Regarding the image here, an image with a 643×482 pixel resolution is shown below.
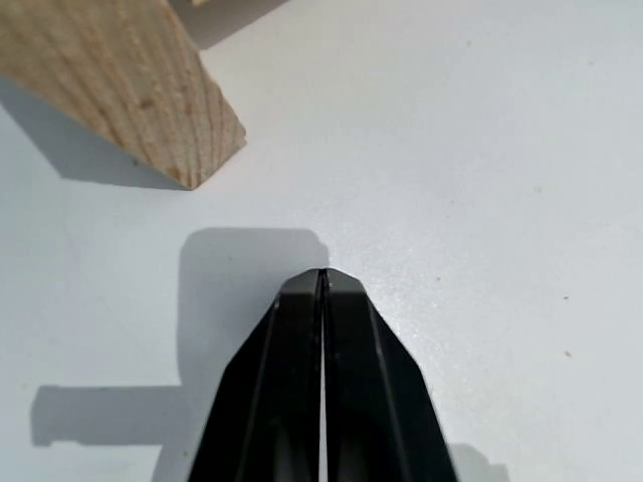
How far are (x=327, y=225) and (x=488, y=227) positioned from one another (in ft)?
0.192

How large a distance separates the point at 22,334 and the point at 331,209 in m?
0.106

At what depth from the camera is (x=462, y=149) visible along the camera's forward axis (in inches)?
4.46

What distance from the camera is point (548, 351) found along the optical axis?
104 millimetres

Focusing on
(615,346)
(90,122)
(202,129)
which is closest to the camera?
(90,122)

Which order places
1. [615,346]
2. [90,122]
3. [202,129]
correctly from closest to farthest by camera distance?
1. [90,122]
2. [202,129]
3. [615,346]

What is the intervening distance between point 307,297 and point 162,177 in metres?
0.065

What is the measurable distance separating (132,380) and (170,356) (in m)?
0.013

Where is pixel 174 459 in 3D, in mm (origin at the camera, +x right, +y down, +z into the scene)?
(-44, 59, 90)

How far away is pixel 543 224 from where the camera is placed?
0.111m

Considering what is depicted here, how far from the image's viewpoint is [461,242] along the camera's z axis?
0.109 m

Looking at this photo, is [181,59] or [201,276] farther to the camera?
[201,276]

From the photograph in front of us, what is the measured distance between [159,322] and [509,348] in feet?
0.380

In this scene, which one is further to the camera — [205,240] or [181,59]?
[205,240]

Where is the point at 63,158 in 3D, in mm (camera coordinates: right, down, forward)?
(-86, -34, 101)

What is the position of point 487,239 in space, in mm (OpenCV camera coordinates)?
(59, -7, 109)

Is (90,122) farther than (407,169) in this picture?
No

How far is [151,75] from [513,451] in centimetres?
14.3

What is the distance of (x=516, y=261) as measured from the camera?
109mm

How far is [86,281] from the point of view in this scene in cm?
9.7

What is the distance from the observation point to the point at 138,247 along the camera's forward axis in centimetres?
10.0

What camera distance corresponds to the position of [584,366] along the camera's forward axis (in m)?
0.104

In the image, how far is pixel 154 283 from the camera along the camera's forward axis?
0.099 m
